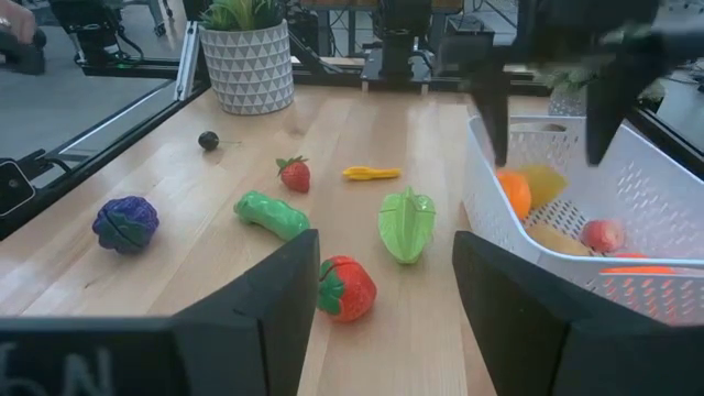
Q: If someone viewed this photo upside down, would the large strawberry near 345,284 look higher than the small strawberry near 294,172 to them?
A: Yes
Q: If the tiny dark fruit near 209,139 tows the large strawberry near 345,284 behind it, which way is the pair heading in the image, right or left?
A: Left
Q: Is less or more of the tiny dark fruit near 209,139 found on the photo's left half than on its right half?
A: More
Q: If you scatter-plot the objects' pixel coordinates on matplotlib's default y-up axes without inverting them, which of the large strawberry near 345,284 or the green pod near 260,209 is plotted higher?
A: The large strawberry
